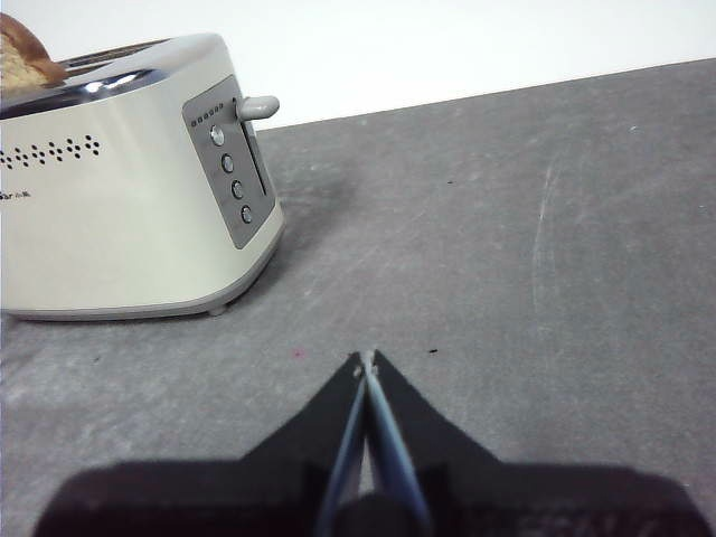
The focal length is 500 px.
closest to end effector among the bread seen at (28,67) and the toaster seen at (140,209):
the toaster
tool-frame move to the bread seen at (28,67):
216 mm left / 74 mm up / 241 mm forward
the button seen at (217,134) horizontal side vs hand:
left
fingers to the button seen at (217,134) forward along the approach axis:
263 mm
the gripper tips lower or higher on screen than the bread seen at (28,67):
lower
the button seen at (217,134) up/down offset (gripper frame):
30 mm up
